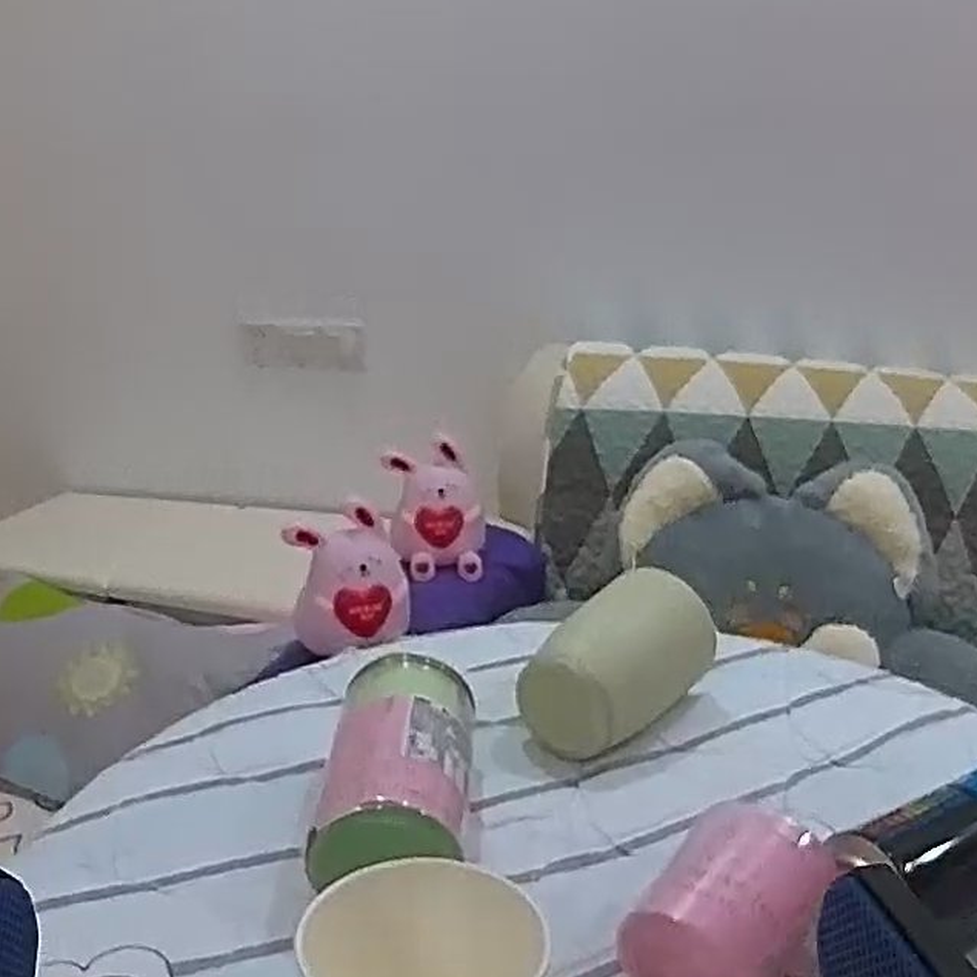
Q1. Trimming the picture strip by strip from its top, does the pale green cup @ (614, 660) survive longer than the pink cup @ (713, 928)?
A1. No.

Q2. Which vertical line of a 3x3 composition grid lies closer to the pink cup @ (713, 928): right or left?
A2. Right.

